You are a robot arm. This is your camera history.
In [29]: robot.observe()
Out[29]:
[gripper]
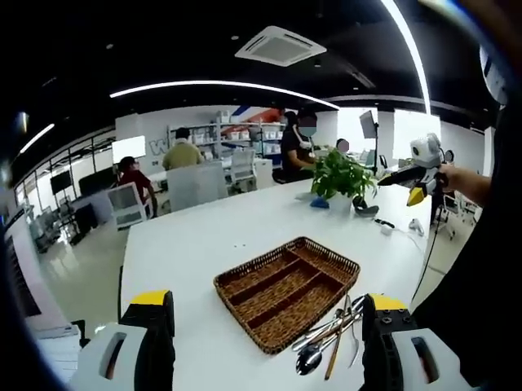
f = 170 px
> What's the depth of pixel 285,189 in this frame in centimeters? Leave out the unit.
133.5
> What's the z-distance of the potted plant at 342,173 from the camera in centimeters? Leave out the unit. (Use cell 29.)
79.1
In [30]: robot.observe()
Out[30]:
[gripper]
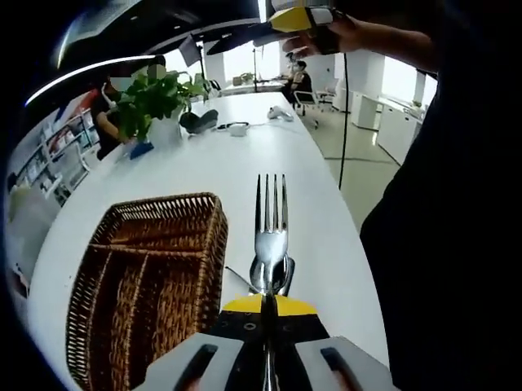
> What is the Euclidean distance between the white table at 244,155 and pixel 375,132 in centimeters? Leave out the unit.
339.8
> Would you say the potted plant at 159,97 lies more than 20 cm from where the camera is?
yes
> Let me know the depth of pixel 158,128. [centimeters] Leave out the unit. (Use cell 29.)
354.3
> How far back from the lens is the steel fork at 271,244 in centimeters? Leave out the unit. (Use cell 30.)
14.1
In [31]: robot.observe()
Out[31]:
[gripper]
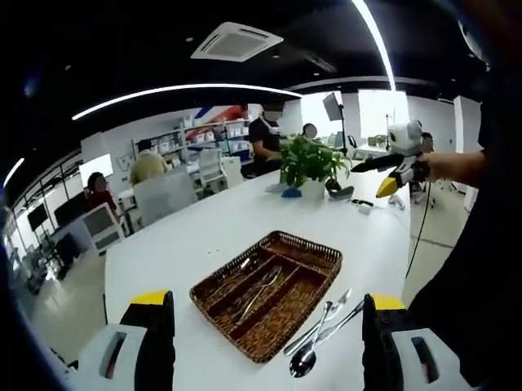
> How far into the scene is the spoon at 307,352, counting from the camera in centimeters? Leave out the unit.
25.3
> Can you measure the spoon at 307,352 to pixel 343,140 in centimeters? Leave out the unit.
217.9
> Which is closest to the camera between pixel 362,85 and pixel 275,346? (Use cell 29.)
pixel 275,346
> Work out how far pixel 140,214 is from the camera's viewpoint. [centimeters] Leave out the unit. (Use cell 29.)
165.7
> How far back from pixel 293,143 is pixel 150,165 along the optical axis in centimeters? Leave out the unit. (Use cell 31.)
77.9
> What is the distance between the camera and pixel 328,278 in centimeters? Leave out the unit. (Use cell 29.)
43.5
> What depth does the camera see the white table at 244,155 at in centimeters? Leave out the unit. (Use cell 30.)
42.1
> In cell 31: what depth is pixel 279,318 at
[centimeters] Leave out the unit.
33.1
